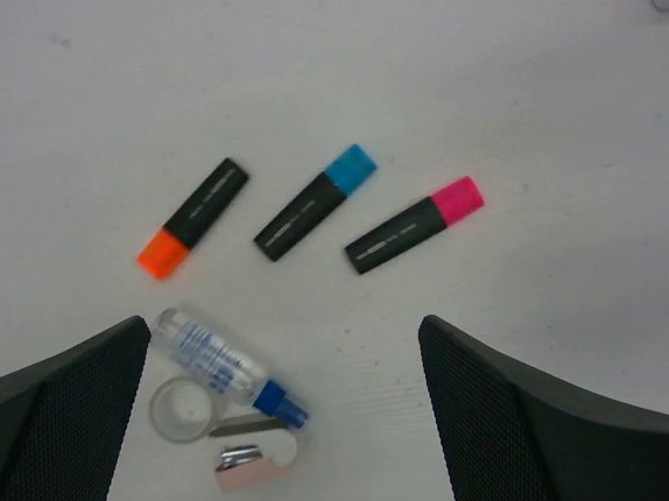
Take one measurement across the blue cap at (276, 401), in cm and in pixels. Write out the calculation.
True span ≈ 3.9 cm
Opposite edges: (260, 391), (307, 420)
Span in the image = √((307 - 260)² + (420 - 391)²) = 55 px
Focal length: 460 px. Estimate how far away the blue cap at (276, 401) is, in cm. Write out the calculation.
Depth = focal length × true span / span in the image = 460 × 3.9 / 55 = 32.6 cm
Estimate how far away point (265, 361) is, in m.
0.343
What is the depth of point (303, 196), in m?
0.333
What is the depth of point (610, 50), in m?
0.338
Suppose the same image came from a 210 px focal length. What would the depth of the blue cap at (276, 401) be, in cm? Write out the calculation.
Depth = focal length × true span / span in the image = 210 × 3.9 / 55 = 14.9 cm
